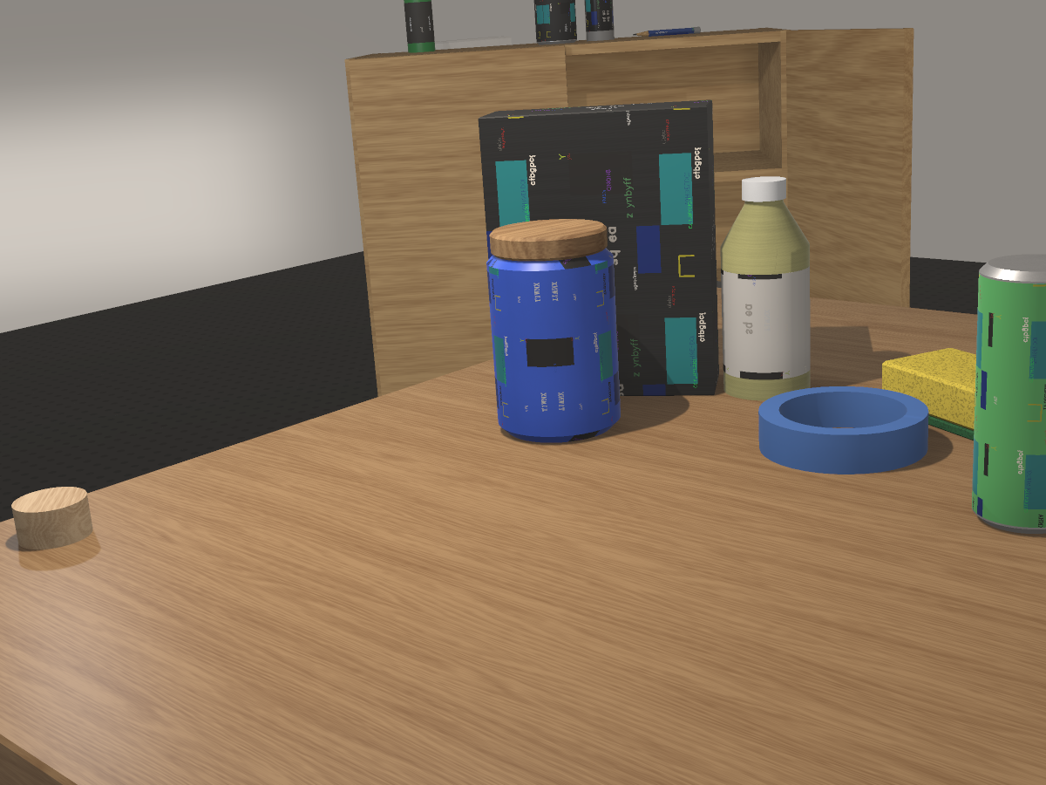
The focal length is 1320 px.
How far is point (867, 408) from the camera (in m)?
0.834
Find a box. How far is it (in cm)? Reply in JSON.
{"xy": [641, 212], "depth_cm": 90.4}
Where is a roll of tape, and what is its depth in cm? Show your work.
Position in the image: (843, 443)
Opposite edges: (759, 430), (927, 430)
Span in pixels = 927 - 759 = 168 px
True span: about 9.7 cm
Depth = focal length * true span / span in pixels = 1320 * 9.7 / 168 = 76.2 cm
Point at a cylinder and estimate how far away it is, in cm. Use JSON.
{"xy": [52, 517], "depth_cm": 72.7}
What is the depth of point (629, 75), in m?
2.272
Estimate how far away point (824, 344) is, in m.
1.049
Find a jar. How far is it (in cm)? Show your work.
Position in the image: (553, 330)
Opposite edges: (547, 220), (561, 441)
Span in pixels = sqrt((561 - 547)^2 + (441 - 220)^2) = 221 px
True span: about 14.3 cm
Depth = focal length * true span / span in pixels = 1320 * 14.3 / 221 = 85.4 cm
